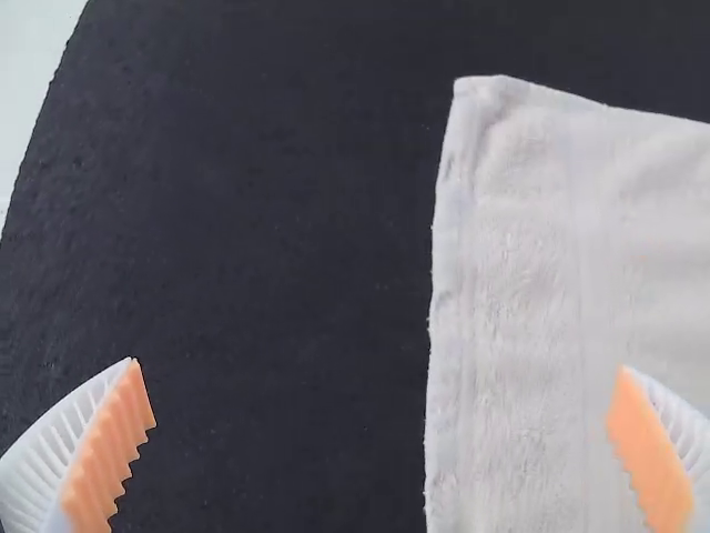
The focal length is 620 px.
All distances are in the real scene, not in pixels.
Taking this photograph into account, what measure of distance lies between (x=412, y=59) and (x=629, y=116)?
0.13m

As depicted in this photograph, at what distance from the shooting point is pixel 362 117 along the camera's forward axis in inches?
11.75

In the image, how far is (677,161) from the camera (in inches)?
11.84

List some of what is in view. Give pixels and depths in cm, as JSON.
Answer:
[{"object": "towel", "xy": [534, 300], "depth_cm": 26.3}]

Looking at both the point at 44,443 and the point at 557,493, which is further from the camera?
the point at 557,493

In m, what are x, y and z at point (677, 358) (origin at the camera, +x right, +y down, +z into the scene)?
(0.138, 0.038, 0.254)

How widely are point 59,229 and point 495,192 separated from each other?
21.7 cm

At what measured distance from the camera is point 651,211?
286 mm

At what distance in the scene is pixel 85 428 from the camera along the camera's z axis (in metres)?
0.10

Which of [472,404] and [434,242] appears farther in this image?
[434,242]

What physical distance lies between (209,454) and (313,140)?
0.16 m

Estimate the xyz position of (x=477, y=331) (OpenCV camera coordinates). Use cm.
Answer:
(4.0, 2.3, 25.6)

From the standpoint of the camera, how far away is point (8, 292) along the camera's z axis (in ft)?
0.82

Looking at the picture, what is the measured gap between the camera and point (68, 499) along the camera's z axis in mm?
83

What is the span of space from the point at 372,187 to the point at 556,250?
90 mm

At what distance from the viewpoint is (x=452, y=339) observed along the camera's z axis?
254mm

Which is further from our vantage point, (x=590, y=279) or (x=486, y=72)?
(x=486, y=72)

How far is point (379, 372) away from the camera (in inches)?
9.74
